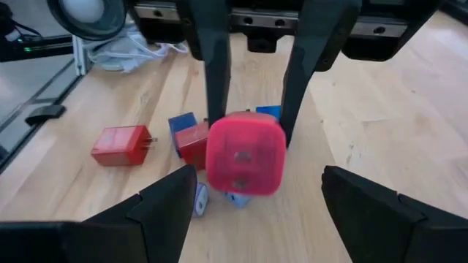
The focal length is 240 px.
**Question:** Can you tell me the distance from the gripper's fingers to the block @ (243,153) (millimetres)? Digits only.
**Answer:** 14

